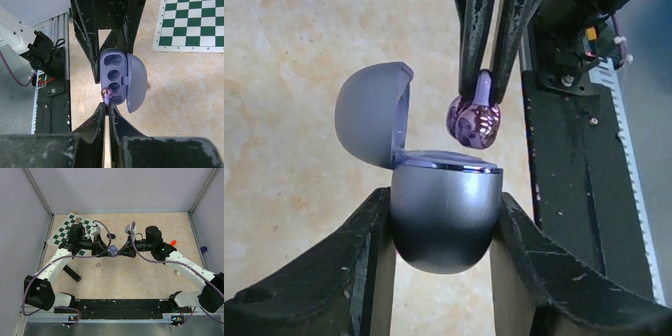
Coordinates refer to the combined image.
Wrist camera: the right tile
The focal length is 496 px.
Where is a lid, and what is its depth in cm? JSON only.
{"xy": [366, 114], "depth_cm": 11.6}
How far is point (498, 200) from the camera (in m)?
0.120
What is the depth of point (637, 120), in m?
0.568
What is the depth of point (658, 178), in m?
0.535
